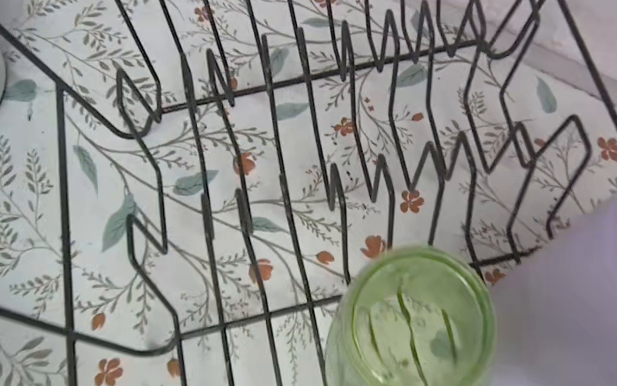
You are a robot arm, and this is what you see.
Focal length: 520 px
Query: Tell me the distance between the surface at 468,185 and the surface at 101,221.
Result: About 24.4 centimetres, straight-line.
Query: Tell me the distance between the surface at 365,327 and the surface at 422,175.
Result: About 17.6 centimetres, straight-line.
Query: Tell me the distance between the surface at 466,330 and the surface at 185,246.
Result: About 21.0 centimetres, straight-line.
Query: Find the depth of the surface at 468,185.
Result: I'd estimate 34.8 centimetres.
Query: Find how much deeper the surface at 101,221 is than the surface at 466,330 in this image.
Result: Close to 16.9 centimetres.
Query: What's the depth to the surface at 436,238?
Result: Looks like 33.3 centimetres.
